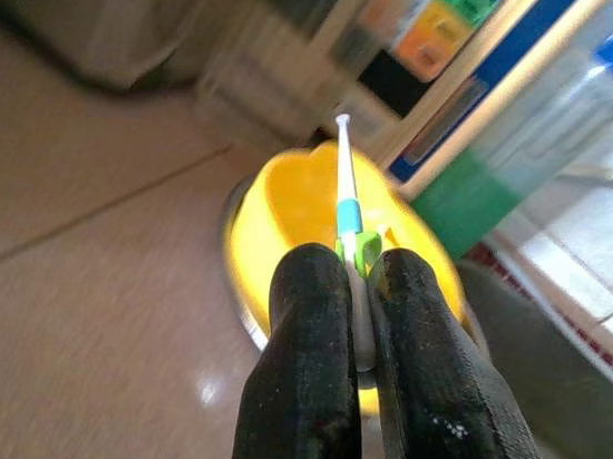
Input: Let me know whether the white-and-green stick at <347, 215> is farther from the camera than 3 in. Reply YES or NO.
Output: YES
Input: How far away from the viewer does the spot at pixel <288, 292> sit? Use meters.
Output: 0.083 m
